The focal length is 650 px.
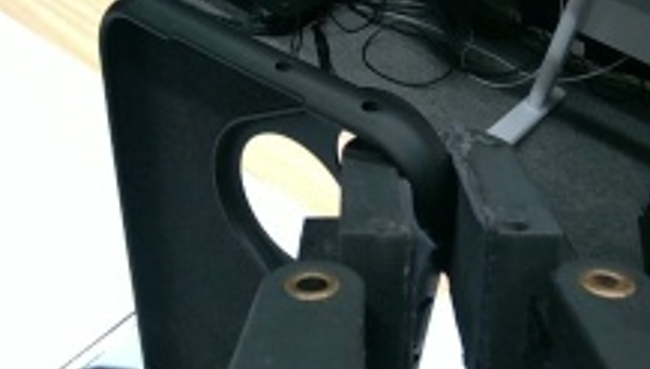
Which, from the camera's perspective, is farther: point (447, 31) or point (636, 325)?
point (447, 31)

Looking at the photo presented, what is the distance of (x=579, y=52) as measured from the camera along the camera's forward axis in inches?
68.47

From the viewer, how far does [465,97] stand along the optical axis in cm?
167.3

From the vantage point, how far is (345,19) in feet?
6.18

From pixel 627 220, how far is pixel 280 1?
0.99 metres

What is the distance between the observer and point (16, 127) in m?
0.34

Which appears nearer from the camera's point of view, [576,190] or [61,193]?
[61,193]

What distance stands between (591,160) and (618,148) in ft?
0.37

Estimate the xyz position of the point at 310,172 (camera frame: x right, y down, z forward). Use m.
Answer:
(-0.008, -0.007, 0.369)

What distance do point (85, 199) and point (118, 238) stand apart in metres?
0.03

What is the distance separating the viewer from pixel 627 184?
1493 mm

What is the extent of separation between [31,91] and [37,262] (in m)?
0.13

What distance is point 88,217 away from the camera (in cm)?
30.4

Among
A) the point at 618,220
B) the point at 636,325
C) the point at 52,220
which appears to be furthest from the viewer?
the point at 618,220

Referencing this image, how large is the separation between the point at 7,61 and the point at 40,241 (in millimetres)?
148

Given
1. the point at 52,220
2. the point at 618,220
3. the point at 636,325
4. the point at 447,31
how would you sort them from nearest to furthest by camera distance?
the point at 636,325
the point at 52,220
the point at 618,220
the point at 447,31

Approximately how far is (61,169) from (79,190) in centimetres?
1.8

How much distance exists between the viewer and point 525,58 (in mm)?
1867

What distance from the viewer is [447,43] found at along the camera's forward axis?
1854mm

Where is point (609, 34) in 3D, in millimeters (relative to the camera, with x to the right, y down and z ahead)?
(665, -349, 1459)

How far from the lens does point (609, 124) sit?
5.492ft

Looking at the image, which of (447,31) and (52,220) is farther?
(447,31)

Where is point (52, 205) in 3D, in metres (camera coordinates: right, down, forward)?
(-0.124, 0.009, 0.306)
